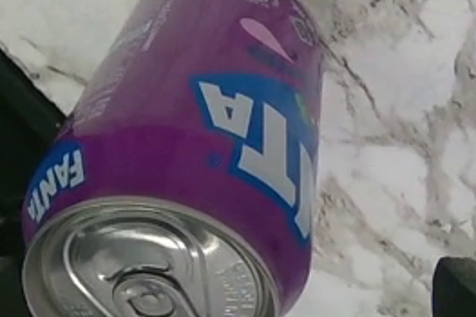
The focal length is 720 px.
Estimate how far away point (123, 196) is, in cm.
13.1
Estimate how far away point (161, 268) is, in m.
0.141
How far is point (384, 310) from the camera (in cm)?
30.5
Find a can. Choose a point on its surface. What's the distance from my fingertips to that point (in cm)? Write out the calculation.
Where the fingertips would meet: at (229, 266), depth ≈ 14.9 cm
Can: at (169, 212), depth ≈ 13.2 cm
Ahead = object depth − fingertip depth = 13.2 − 14.9 = -1.7 cm
Right of the fingertips ≈ -1.0 cm
Down from the fingertips ≈ -1.2 cm
Total distance = √(ahead² + right² + down²) = √((-1.7)² + (-1.0)² + (-1.2)²) = 2.3 cm
